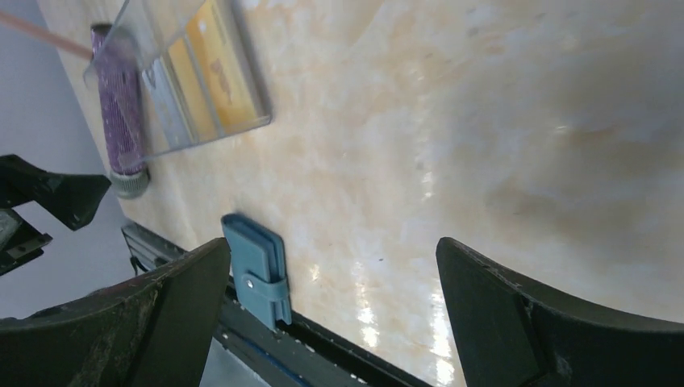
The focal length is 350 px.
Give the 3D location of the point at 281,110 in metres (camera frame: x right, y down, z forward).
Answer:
(-0.042, -0.060, 0.244)

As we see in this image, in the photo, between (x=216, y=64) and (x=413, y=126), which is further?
(x=216, y=64)

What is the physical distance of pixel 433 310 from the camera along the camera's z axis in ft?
0.71

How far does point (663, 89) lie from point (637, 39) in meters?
0.02

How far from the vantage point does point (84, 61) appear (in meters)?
0.52

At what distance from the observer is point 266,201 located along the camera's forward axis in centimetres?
30.5

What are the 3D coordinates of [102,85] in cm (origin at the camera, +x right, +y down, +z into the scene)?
(-26.8, -12.3, 38.4)

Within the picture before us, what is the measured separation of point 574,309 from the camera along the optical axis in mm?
77

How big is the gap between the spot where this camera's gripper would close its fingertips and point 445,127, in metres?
0.08

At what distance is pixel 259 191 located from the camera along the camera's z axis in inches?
12.09

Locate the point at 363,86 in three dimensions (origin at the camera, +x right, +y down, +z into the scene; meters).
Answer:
(0.011, -0.060, 0.191)

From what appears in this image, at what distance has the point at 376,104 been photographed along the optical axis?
0.19m

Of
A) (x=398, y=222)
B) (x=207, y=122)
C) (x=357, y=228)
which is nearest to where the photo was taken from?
(x=398, y=222)

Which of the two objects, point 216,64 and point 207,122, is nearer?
point 216,64

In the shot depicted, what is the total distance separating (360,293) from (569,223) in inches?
6.06

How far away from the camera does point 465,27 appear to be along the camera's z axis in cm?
14.4

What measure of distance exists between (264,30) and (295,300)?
0.23 meters

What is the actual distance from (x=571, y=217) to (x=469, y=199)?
0.04 meters

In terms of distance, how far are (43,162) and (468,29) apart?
0.81 metres

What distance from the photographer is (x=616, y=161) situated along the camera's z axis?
12.6 centimetres

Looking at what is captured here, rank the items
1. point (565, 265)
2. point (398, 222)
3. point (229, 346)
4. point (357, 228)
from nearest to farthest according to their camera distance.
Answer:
1. point (565, 265)
2. point (398, 222)
3. point (357, 228)
4. point (229, 346)

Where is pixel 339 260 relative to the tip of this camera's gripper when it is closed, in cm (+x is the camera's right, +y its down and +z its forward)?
(0.2, 2.8, 11.3)

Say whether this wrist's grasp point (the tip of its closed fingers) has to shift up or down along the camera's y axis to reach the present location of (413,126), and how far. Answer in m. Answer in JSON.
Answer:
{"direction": "up", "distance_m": 0.056}

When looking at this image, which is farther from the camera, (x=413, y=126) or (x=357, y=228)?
(x=357, y=228)

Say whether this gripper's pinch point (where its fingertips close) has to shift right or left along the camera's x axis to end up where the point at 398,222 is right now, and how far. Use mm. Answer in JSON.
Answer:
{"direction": "right", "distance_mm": 37}

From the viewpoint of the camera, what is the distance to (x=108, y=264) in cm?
76.5

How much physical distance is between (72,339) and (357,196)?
0.18 meters
